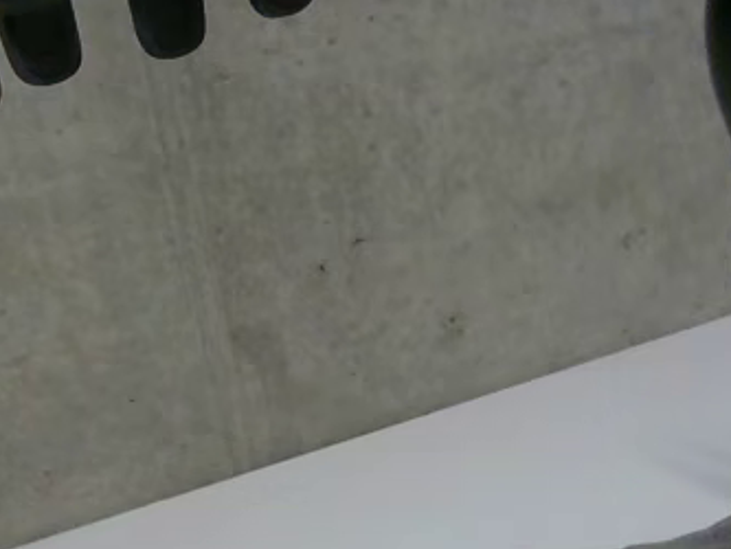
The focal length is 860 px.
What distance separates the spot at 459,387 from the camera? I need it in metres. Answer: 0.795m, roughly.
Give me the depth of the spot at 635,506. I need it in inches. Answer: The depth is 23.0in.
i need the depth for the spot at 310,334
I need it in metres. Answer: Roughly 0.729m from the viewpoint.
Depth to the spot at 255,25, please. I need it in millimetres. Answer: About 679mm.
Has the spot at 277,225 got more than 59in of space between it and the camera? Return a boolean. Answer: false
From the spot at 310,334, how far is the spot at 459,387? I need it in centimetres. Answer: That's roughly 15.7cm.
